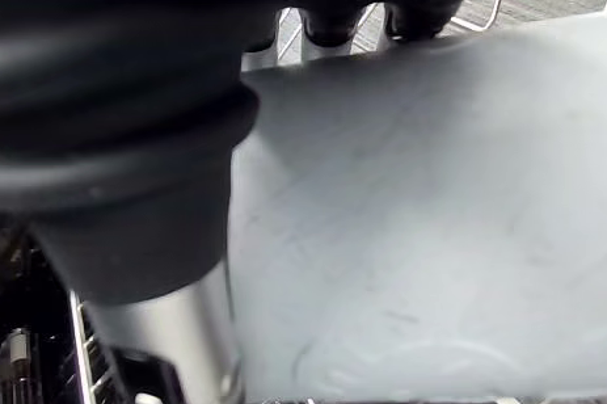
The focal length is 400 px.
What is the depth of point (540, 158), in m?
0.07
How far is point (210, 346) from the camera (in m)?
0.07
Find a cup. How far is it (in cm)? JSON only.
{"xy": [459, 214], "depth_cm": 7.5}
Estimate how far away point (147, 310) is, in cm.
6.4
